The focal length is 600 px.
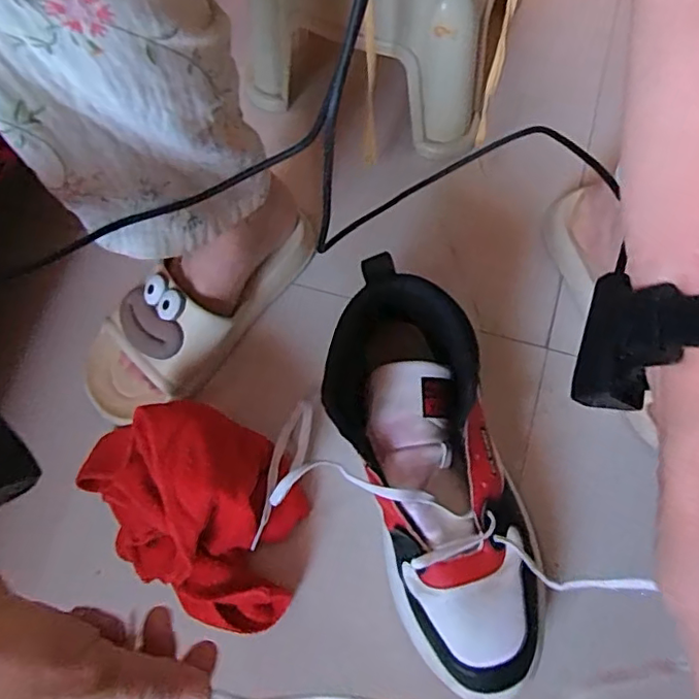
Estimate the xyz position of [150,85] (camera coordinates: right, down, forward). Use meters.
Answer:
(-0.089, -0.118, 0.267)

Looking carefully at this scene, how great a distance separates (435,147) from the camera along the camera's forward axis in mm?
607

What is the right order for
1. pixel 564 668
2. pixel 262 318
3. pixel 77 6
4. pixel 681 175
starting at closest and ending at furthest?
pixel 77 6 < pixel 681 175 < pixel 564 668 < pixel 262 318

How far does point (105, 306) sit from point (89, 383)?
6.9 cm

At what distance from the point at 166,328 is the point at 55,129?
0.747ft

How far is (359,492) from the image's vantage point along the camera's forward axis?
0.50m

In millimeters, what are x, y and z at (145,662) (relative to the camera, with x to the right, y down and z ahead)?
(-85, 130, 247)

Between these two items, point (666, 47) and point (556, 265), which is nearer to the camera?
point (666, 47)

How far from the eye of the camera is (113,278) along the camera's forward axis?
53.8 cm

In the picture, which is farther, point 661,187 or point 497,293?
point 497,293

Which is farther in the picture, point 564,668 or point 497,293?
point 497,293

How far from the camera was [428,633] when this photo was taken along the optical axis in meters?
0.43

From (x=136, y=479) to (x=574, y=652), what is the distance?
364 mm

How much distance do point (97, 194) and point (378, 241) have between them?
0.965 ft

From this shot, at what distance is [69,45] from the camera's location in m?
0.23

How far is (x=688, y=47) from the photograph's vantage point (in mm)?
237

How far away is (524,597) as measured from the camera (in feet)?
1.34

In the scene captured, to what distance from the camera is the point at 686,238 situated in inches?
9.76

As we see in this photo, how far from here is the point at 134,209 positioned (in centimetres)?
38.7

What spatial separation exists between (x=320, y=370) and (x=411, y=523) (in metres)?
0.18

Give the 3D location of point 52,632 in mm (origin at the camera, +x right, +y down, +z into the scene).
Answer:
(-114, 108, 227)

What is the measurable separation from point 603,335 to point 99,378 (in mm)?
412

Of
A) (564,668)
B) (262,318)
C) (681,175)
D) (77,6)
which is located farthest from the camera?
(262,318)
